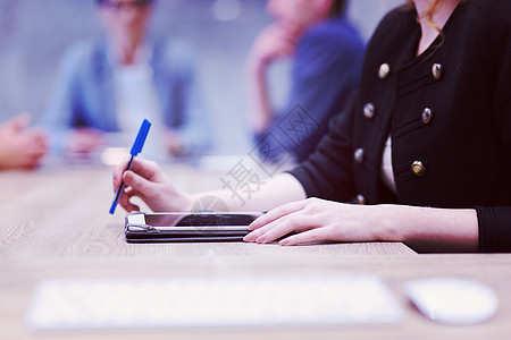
Estimate how far from the lens the tablet is. (in inches)
43.6
Camera distance of the blue pen located at (133, 154) in inches?
45.5
How far back from the lens is the white keyboard in inches?
33.4
the depth at pixel (499, 34) in inches?
43.4
What's the distance to pixel (478, 6) from the camera position in inches?
44.4
How far off is the white keyboard located at (215, 303) from the blue pen located at (133, 154) in inches?
14.0
How far does the camera sit from pixel (426, 35) in inches?
48.4
